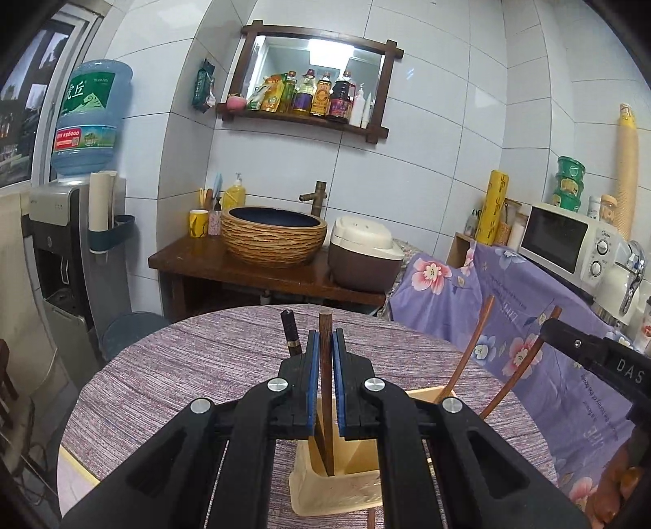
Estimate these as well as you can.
Prompt: Tell me the distance between the camera and the floral purple cloth at (509,309). In cm, please.
Response: Its depth is about 73.3cm.

Prompt: Taking 140cm as the threshold, is the woven basin at (274,236) beyond it from the camera?
Response: No.

Prompt: Tell me the distance between the dark handle at (291,330) and the rice cooker at (362,256). In cm, please.
Response: My estimate is 55.1cm.

Prompt: How far away from the viewer does the dark handle at (291,330) sit? In cm, please.
Response: I'd estimate 15.6cm.

